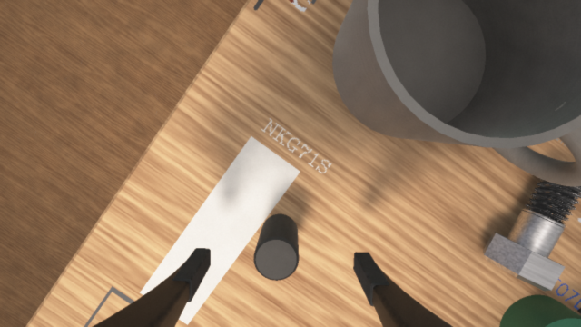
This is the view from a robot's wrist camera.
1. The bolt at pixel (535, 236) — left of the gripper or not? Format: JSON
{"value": false}
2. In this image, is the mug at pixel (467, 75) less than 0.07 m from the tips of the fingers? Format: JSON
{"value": false}
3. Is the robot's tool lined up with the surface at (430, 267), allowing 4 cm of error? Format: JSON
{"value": false}
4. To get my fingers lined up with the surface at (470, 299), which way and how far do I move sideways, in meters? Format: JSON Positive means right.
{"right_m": 0.108}
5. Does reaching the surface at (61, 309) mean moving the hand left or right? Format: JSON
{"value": "left"}
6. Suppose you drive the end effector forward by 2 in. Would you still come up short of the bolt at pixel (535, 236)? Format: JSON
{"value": false}
